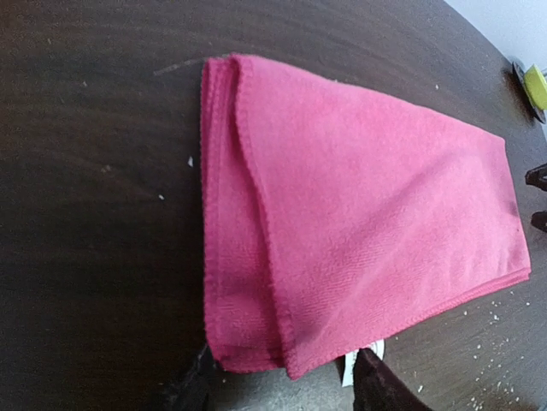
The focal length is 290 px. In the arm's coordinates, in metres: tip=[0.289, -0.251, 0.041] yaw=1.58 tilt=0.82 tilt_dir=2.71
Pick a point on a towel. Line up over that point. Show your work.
Towel: at (359, 232)
Spot straight below the gripper: (267, 355)
Error right in the image ≈ 0.046 m
Error up in the image ≈ 0.055 m
Image right, in the arm's axes = (cos(yaw), sin(yaw)) = (cos(1.58), sin(1.58)) = (-0.009, 1.000)
Image up, in the arm's axes = (-sin(yaw), cos(yaw)) = (-1.000, -0.009)
Move = error right × image right + error up × image up = 0.046 × (-0.009, 1.000) + 0.055 × (-1.000, -0.009) = (-0.055, 0.046) m
New position = tip + move = (0.289, -0.251) + (-0.055, 0.046) = (0.234, -0.205) m
Distance to move = √((-0.055)² + 0.046²) = 0.072 m
Already lined up (within 0.02 m)? 0.072 ≥ 0.02, so no
